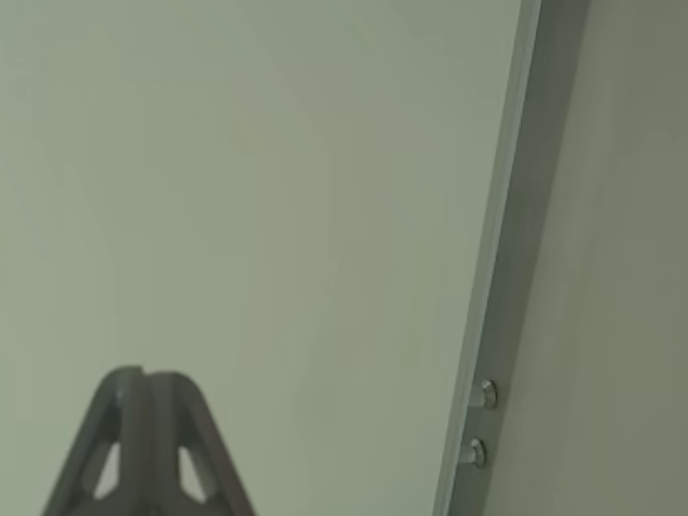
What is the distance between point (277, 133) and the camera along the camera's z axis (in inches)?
33.59

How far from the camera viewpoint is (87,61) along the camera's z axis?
30.22 inches

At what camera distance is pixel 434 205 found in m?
0.936

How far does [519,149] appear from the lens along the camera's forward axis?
96.5cm

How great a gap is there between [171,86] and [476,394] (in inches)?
22.48

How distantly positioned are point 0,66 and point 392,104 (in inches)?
15.29

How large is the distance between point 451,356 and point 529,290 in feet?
0.376

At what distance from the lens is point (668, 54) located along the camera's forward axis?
811 mm

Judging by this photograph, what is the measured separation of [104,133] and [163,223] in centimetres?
11.3

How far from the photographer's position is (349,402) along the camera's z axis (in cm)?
100.7

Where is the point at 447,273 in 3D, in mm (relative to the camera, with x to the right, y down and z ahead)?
(109, 20, 975)

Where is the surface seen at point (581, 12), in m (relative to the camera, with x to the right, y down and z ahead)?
(0.224, -0.240, 0.918)

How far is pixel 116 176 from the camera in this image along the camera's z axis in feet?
2.682

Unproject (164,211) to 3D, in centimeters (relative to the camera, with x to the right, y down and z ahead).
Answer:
(-18.4, -4.9, 84.7)

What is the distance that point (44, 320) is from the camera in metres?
0.849

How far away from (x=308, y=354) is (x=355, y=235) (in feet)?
0.490

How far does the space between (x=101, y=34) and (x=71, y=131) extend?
0.318ft

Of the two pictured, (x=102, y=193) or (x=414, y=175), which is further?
(x=414, y=175)

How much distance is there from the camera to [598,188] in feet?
2.982
